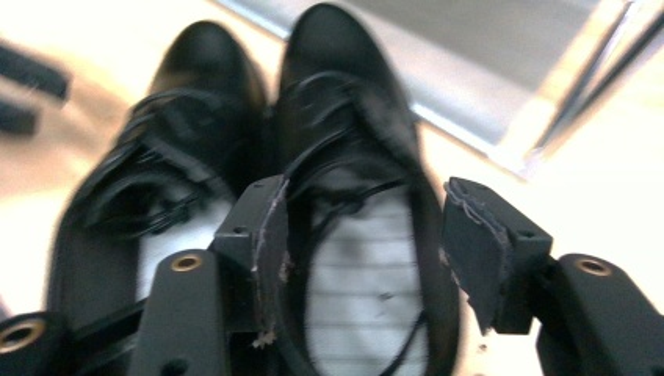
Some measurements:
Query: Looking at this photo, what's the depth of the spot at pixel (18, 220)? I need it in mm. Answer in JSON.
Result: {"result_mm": 236}
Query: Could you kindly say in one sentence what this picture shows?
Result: The picture shows a pair of black lace-up shoes on a light tan surface, with a dark gripper in front of them.
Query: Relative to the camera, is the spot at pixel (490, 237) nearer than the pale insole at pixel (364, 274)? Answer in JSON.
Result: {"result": true}
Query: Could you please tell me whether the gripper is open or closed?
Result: The gripper is open.
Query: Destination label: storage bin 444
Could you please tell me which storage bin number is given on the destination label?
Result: The destination label gives storage bin 444.
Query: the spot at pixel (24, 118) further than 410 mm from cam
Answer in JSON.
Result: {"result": false}
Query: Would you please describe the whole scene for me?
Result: A pair of black lace-up shoes with pale insoles sits side by side on a light tan surface. Dark gripper fingers reach in from the bottom of the view, on either side of the right shoe. A silvery, metallic-looking object lies behind the shoes at the upper right.
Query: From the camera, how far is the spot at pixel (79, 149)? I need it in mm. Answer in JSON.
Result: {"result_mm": 264}
